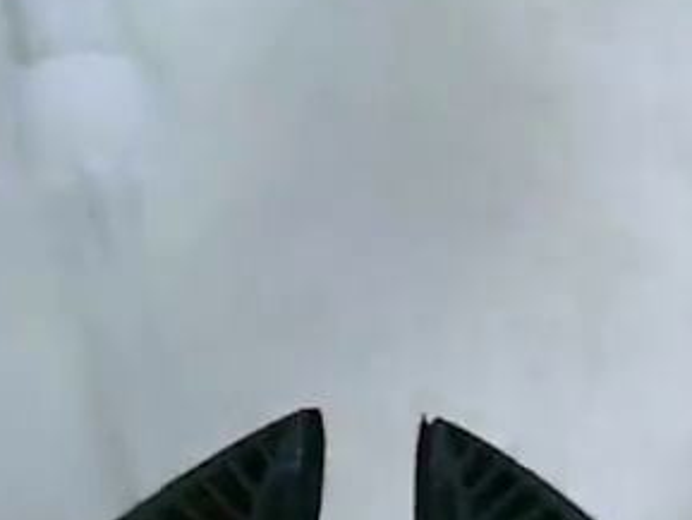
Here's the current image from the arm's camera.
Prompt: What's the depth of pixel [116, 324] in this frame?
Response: 0.201 metres

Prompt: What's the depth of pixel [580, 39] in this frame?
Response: 0.210 metres

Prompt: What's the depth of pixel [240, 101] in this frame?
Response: 0.209 metres

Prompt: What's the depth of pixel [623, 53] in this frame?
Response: 0.210 metres

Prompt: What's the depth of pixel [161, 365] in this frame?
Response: 0.200 metres

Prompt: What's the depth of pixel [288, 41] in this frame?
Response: 0.212 metres

